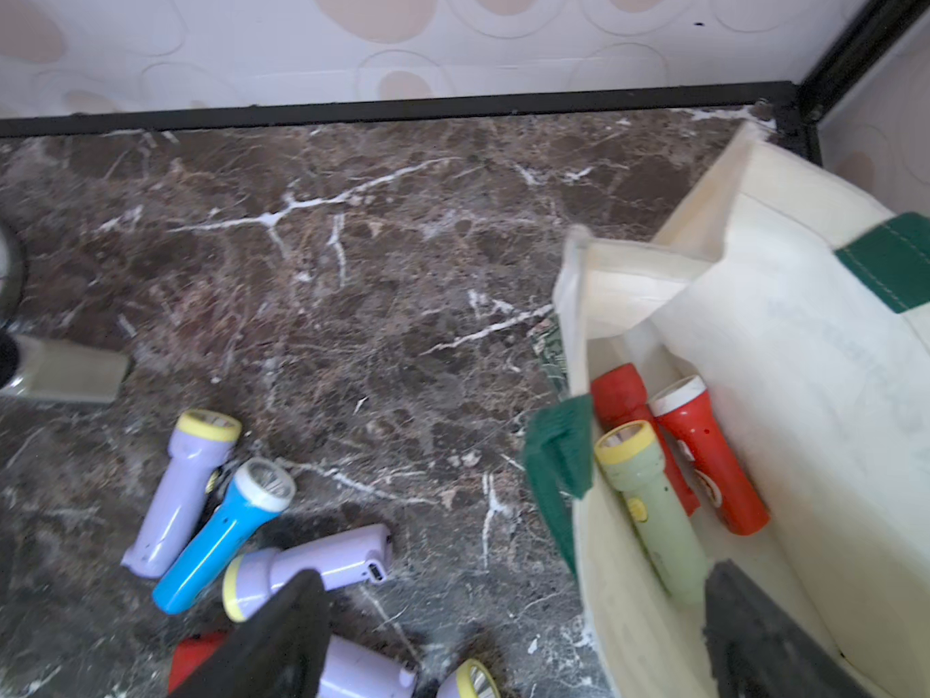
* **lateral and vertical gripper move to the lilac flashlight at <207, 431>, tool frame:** 10 inches left, 6 inches down
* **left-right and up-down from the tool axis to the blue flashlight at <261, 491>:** 8 inches left, 7 inches down
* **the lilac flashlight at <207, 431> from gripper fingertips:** 15 inches
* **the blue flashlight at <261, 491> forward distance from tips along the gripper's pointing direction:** 8 inches
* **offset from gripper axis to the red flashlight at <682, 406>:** 5 inches right, 5 inches down
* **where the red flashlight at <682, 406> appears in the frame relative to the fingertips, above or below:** above
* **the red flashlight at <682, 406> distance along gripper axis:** 9 inches
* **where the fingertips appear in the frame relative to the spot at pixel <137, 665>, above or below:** above
